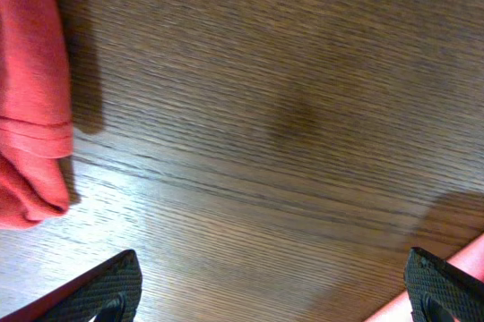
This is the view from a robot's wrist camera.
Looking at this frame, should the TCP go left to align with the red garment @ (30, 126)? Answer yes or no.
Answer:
Yes
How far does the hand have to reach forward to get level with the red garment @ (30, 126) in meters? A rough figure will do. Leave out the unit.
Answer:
0.04
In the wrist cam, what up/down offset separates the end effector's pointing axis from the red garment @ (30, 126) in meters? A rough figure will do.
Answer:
up 0.03
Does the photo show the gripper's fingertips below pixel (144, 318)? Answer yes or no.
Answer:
No
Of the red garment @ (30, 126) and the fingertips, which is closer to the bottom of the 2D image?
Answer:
The fingertips
